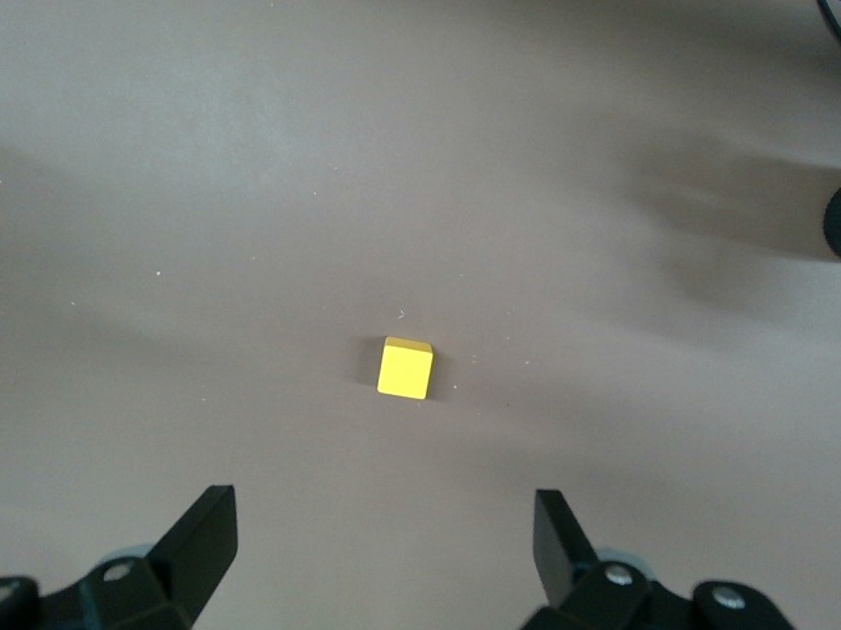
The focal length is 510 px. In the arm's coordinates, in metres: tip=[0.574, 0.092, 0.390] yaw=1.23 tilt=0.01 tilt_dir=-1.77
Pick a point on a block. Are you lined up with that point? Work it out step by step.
Block: at (405, 368)
Going straight down, the gripper lands at: (415, 329)
Error right in the picture ≈ -0.009 m
Error up in the picture ≈ -0.031 m
Picture right, in the arm's axes = (cos(yaw), sin(yaw)) = (cos(1.23), sin(1.23)) = (0.334, 0.942)
Picture up, in the arm's axes = (-sin(yaw), cos(yaw)) = (-0.942, 0.334)
Move = error right · picture right + error up · picture up = -0.009 · (0.334, 0.942) + (-0.031) · (-0.942, 0.334) = (0.026, -0.019) m
New position = tip + move = (0.574, 0.092) + (0.026, -0.019) = (0.600, 0.073) m
Length of the move = √(0.026² + (-0.019)²) = 0.032 m
Lined up (within 0.02 m)? 0.032 ≥ 0.02, so no
